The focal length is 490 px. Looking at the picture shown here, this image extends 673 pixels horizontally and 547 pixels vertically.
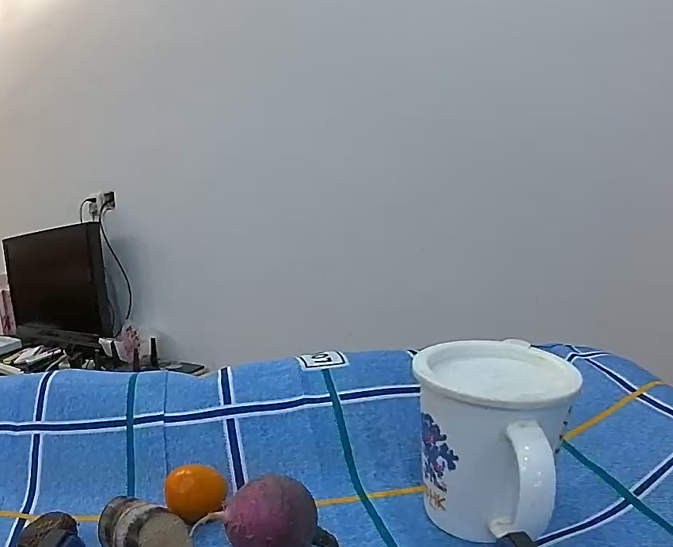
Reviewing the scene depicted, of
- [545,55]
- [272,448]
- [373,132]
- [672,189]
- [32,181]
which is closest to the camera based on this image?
[272,448]

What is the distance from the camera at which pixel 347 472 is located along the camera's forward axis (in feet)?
1.019

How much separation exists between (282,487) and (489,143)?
3.510ft

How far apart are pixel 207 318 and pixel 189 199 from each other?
407 millimetres

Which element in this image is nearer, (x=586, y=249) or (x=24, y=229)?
(x=586, y=249)

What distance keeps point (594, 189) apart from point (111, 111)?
1.651 metres

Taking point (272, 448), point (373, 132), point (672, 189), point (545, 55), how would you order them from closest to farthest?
point (272, 448) → point (672, 189) → point (545, 55) → point (373, 132)

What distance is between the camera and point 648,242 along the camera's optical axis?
3.165 ft

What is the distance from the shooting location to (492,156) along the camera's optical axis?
1.118 metres

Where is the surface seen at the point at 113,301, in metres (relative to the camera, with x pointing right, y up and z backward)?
(-0.860, -0.082, -1.755)

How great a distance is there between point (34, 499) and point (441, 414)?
10.83 inches

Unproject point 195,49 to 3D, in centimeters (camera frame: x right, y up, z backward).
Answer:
(-43.9, 78.1, -147.4)

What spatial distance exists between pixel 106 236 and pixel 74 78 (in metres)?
0.763

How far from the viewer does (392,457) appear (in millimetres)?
321

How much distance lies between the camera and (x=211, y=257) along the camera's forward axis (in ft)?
5.049

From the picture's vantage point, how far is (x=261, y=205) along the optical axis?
4.697 ft

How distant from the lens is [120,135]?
1.680m

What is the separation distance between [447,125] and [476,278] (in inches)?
15.17

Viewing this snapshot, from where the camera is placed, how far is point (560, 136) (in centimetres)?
103.6

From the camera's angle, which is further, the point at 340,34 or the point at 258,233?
the point at 258,233

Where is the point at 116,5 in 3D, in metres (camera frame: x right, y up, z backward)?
(-0.820, 1.152, -1.624)

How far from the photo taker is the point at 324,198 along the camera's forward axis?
1337mm
